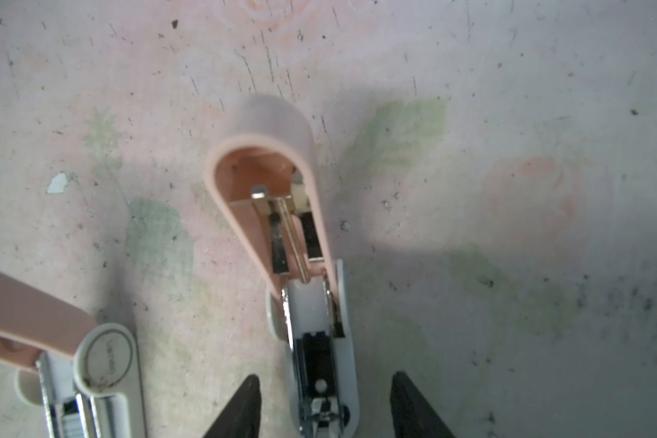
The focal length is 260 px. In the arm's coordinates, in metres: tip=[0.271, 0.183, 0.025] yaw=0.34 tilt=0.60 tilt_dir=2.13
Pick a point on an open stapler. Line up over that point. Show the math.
Open stapler: at (324, 357)
Where the gripper would land: (319, 387)
Offset right in the image ≈ 0.003 m
Offset up in the image ≈ 0.011 m
Image right, in the arm's axes = (cos(yaw), sin(yaw)) = (cos(0.34), sin(0.34)) = (0.943, 0.333)
Image up, in the arm's axes = (-sin(yaw), cos(yaw)) = (-0.333, 0.943)
Move = offset right × image right + offset up × image up = 0.003 × (0.943, 0.333) + 0.011 × (-0.333, 0.943) = (-0.001, 0.011) m
Target = tip + move = (0.271, 0.183) + (-0.001, 0.011) = (0.270, 0.194) m
Distance to move = √((-0.001)² + 0.011²) = 0.011 m
Lined up already (within 0.02 m)? 0.011 < 0.02, so yes
